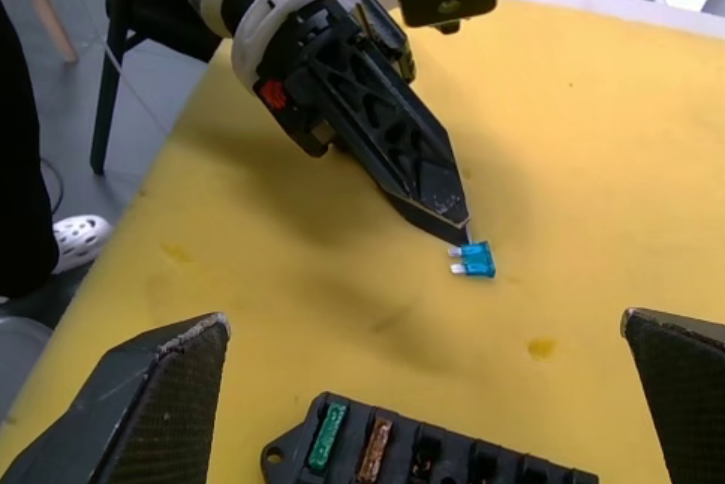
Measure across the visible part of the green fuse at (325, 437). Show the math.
Physical size ≈ 2.1 cm
Endpoints: (313, 471), (338, 403)
Apparent size = √((338 − 313)² + (471 − 403)²) = 72 px
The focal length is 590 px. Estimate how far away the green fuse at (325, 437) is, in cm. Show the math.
Depth = focal length × physical size / apparent size = 590 × 2.1 / 72 = 17.2 cm
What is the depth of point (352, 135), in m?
0.220
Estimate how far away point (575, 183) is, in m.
0.304
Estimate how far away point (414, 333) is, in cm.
23.0
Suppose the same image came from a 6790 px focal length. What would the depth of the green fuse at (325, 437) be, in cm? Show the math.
Depth = focal length × physical size / apparent size = 6790 × 2.1 / 72 = 198.0 cm
